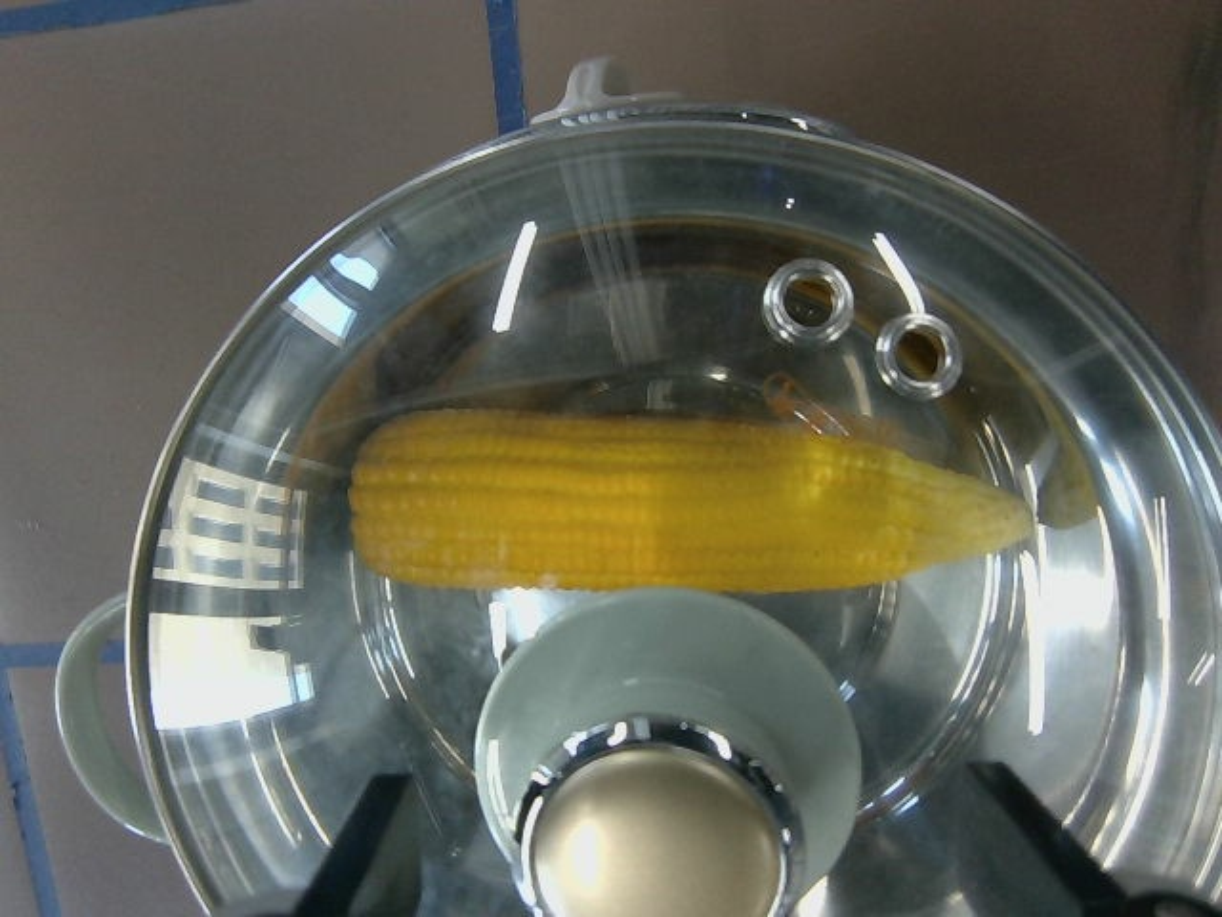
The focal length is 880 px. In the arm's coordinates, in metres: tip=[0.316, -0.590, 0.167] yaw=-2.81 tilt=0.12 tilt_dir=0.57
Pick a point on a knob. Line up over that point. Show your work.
Knob: at (659, 841)
Going straight down, the gripper lands at: (682, 784)
Offset right in the picture ≈ -0.002 m
Offset up in the picture ≈ 0.007 m (as if seen from straight overhead; perspective puts the point's pixel below the landing spot)
Picture right, in the arm's axes = (cos(yaw), sin(yaw)) = (cos(-2.81), sin(-2.81)) = (-0.946, -0.326)
Picture up, in the arm's axes = (-sin(yaw), cos(yaw)) = (0.326, -0.946)
Move = offset right × picture right + offset up × picture up = -0.002 × (-0.946, -0.326) + 0.007 × (0.326, -0.946) = (0.004, -0.006) m
Target = tip + move = (0.316, -0.590) + (0.004, -0.006) = (0.320, -0.596) m
Length of the move = √(0.004² + (-0.006)²) = 0.007 m
Lined up before moving (within 0.02 m)? 0.007 < 0.02, so yes
